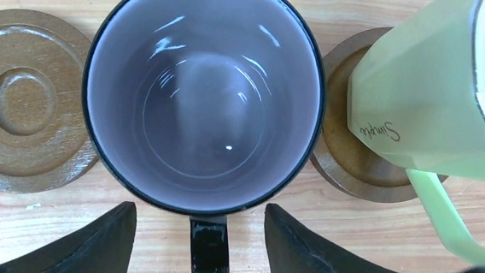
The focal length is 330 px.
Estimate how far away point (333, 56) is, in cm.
20.6
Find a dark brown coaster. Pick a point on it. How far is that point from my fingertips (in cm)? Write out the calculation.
Where the fingertips would meet: at (199, 211), depth ~ 14.9 cm
Dark brown coaster: at (15, 136), depth ~ 19.9 cm
Forward = object depth - fingertip depth = 19.9 - 14.9 = 5.0 cm
Right of the fingertips ~ -11.3 cm
Down from the fingertips ~ -3.9 cm
Total distance = sqrt(forward**2 + right**2 + down**2) = sqrt(5.0**2 + (-11.3)**2 + (-3.9)**2) = 13.0 cm
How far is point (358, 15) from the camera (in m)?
0.215
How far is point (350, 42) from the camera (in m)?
0.206
